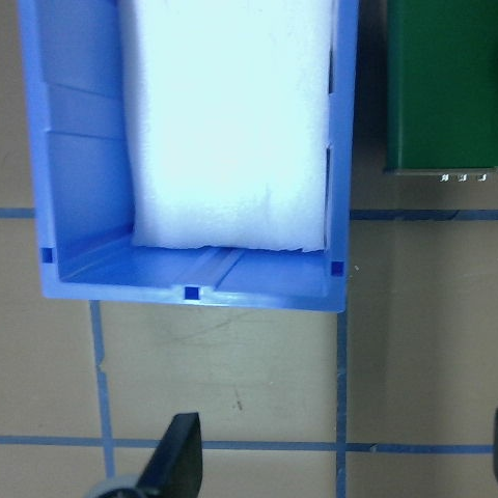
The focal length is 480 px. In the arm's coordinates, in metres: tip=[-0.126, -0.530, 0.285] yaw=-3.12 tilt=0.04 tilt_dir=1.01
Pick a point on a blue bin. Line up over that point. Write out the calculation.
Blue bin: at (72, 51)
Going straight down, the gripper lands at: (332, 303)
Gap right in the image ≈ -0.172 m
Gap up in the image ≈ 0.171 m
Image right, in the arm's axes = (cos(yaw), sin(yaw)) = (cos(-3.12), sin(-3.12)) = (-1.000, -0.022)
Image up, in the arm's axes = (-sin(yaw), cos(yaw)) = (0.022, -1.000)
Move = gap right * image right + gap up * image up = -0.172 * (-1.000, -0.022) + 0.171 * (0.022, -1.000) = (0.176, -0.167) m
Target = tip + move = (-0.126, -0.530) + (0.176, -0.167) = (0.050, -0.697) m
Length of the move = sqrt(0.176^2 + (-0.167)^2) = 0.243 m
Lined up before moving (within 0.02 m)? 0.243 >= 0.02, so no
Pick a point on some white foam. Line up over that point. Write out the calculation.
White foam: at (226, 99)
Going straight down, the gripper lands at: (332, 303)
Gap right in the image ≈ -0.081 m
Gap up in the image ≈ 0.148 m
Image right, in the arm's axes = (cos(yaw), sin(yaw)) = (cos(-3.12), sin(-3.12)) = (-1.000, -0.022)
Image up, in the arm's axes = (-sin(yaw), cos(yaw)) = (0.022, -1.000)
Move = gap right * image right + gap up * image up = -0.081 * (-1.000, -0.022) + 0.148 * (0.022, -1.000) = (0.084, -0.146) m
Target = tip + move = (-0.126, -0.530) + (0.084, -0.146) = (-0.042, -0.676) m
Length of the move = sqrt(0.084^2 + (-0.146)^2) = 0.168 m
Lined up before moving (within 0.02 m)? 0.168 >= 0.02, so no
